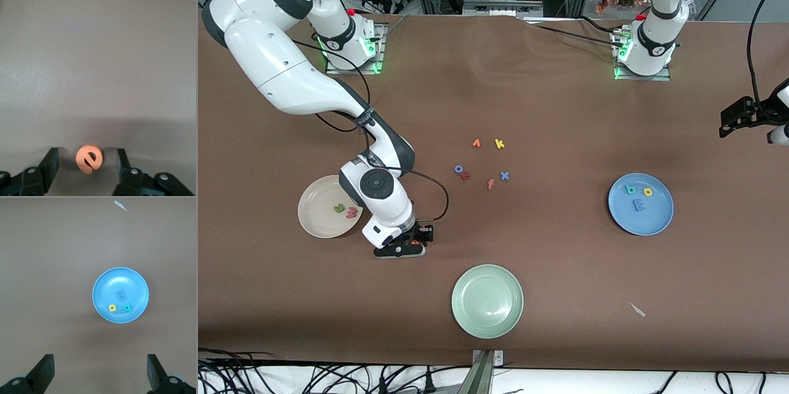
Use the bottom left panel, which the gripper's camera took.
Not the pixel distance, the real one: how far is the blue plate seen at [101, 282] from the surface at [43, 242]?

24.4 cm.

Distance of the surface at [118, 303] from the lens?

57.2 cm.

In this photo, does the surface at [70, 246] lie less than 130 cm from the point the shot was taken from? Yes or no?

Yes.

